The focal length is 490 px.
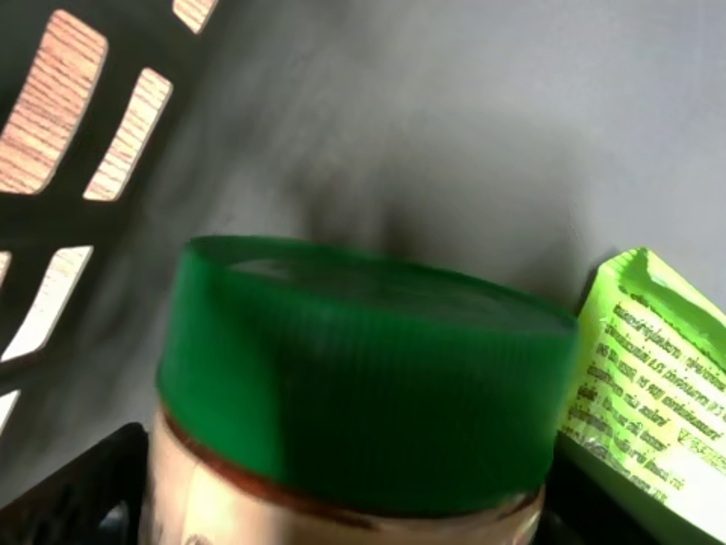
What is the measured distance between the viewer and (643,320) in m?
0.108

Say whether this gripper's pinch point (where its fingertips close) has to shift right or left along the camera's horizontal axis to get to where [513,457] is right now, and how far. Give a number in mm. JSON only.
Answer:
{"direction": "right", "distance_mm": 26}

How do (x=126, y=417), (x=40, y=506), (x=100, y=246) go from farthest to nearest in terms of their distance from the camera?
(x=126, y=417), (x=100, y=246), (x=40, y=506)

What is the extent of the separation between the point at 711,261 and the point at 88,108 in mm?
138

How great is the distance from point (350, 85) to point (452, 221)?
4.0 cm

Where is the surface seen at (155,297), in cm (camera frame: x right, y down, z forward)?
(-5.0, 0.6, 11.6)

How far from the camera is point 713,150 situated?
0.119 m

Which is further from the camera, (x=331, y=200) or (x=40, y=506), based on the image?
(x=331, y=200)

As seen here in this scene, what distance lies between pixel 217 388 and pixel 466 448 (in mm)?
32

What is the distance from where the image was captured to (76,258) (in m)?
0.096

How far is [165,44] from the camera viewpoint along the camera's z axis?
0.284ft

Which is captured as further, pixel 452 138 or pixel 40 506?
pixel 452 138

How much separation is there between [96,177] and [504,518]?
0.287ft

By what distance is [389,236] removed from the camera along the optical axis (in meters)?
0.119

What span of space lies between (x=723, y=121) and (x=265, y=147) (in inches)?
4.21

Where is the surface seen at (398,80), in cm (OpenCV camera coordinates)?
(0.8, -4.4, 11.4)

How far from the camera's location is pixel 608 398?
0.110 meters

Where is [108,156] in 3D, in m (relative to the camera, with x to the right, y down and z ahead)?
(-0.047, -0.021, 0.088)

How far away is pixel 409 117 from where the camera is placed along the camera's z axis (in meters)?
0.115

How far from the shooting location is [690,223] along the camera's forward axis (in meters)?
0.121

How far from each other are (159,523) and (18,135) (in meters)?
0.059

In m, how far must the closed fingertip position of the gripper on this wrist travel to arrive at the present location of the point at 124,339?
0.059

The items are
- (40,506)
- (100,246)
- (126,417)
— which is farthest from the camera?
(126,417)

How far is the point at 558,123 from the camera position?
0.117 m

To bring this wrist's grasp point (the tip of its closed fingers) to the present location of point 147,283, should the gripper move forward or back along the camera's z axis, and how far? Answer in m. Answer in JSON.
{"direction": "forward", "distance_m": 0.019}

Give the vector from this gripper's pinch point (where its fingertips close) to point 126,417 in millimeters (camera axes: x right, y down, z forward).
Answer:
(-54, 3, 27)
